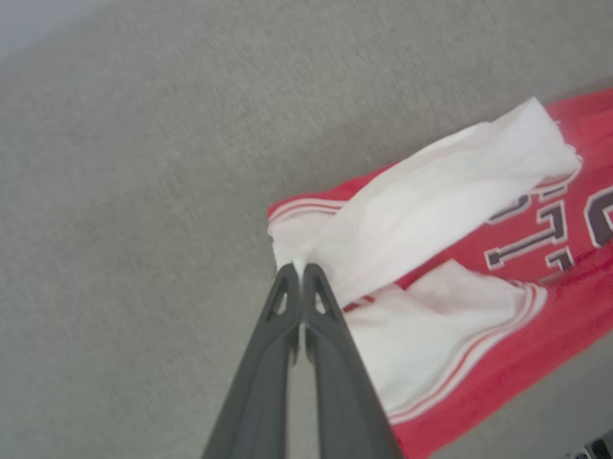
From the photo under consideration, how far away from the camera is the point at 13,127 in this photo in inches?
9.42

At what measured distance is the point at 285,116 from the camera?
0.745 ft

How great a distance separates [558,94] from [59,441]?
1.478 ft

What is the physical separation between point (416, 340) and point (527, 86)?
0.199 m

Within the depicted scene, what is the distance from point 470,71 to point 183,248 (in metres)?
0.245

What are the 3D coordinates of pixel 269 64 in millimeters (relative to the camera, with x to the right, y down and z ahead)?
(-27, -123, 230)

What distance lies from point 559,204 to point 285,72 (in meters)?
0.220

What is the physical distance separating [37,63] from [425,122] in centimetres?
31.0

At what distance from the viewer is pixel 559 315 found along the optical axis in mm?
211

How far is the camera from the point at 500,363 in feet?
0.712

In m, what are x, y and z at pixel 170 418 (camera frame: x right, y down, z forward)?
(-0.098, 0.136, 0.226)

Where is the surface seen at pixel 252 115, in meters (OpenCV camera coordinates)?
(-0.039, -0.084, 0.228)

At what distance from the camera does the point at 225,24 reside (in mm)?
234

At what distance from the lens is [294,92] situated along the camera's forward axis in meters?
0.228

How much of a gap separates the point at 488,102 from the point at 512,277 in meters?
0.127

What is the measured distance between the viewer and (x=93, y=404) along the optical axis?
0.228 meters

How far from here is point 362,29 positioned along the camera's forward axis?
0.749 ft

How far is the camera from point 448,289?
0.205m
